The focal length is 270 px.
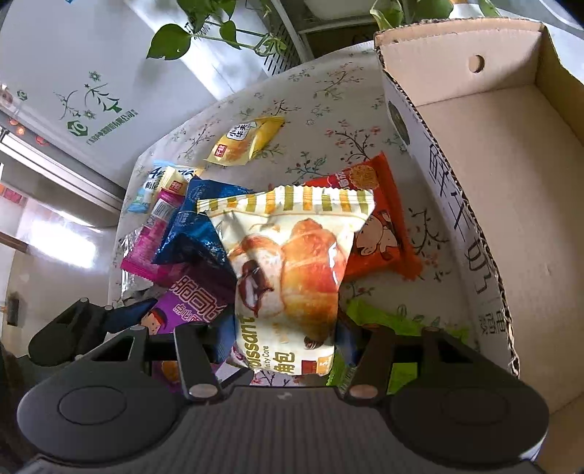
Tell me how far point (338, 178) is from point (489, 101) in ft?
0.572

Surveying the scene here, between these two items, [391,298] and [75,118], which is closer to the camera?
[391,298]

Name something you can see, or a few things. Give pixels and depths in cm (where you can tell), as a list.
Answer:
- green packet (375, 321)
- white croissant packet (292, 261): 10.6 cm
- open cardboard box (511, 204): 14.4 cm

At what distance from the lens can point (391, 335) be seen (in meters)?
0.085

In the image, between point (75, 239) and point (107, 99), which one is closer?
point (107, 99)

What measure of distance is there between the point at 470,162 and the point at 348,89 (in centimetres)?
16.1

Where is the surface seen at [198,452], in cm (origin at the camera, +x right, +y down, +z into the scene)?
(-1.5, 3.7, 3.7)

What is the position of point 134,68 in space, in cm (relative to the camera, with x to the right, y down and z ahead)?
(-21.1, -25.7, 27.8)

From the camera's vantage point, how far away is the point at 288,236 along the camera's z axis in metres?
0.106

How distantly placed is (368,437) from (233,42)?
0.500m

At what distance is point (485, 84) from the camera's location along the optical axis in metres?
0.161

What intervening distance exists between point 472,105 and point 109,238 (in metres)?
1.132

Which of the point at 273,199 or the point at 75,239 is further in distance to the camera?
the point at 75,239

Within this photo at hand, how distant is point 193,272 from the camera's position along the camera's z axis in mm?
211

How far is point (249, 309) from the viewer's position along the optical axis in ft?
0.373

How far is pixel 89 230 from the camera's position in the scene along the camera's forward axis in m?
1.031

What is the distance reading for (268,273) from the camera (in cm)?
10.8

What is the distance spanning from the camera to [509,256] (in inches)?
5.42
